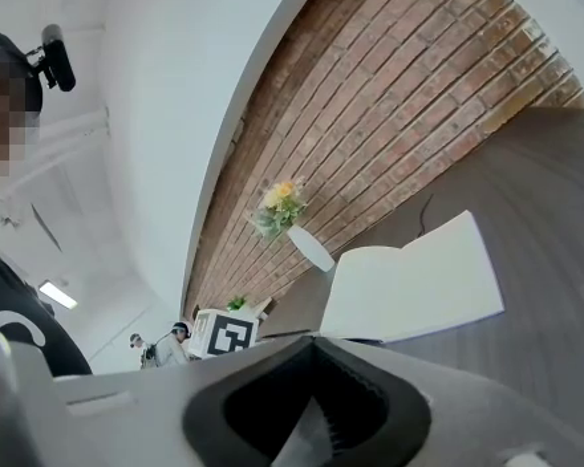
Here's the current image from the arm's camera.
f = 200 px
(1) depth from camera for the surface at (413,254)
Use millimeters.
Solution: Roughly 313 mm.
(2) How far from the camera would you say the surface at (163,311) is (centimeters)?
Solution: About 389.4 cm.
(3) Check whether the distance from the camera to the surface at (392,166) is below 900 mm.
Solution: yes
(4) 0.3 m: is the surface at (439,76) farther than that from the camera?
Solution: yes
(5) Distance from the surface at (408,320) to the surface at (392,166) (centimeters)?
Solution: I'd say 51.3 cm.
